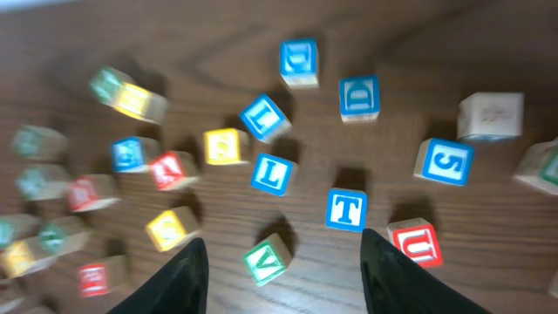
Q1. If the green block at 266,266 were in the middle of the frame, which direction, left or right, would the camera turn to put the red-lettered wooden cube at 173,167 there instead?
A1. Left.

Q2. Suppose the image is cut in two down the middle and only the left piece is saved. Is the red-lettered wooden cube at 173,167 in the saved piece?
A2. Yes.

Q3. If pixel rows were numbered from the bottom of the photo upward, which of the green block at 266,266 or the yellow-faced wooden cube at 225,140 would sit on a higher-numbered row?
A3. The yellow-faced wooden cube.

Q4. Counting pixel rows from the top of the image, which of the green block at 266,266 or the red-lettered wooden cube at 173,167 has the lower row index?
A4. The red-lettered wooden cube.

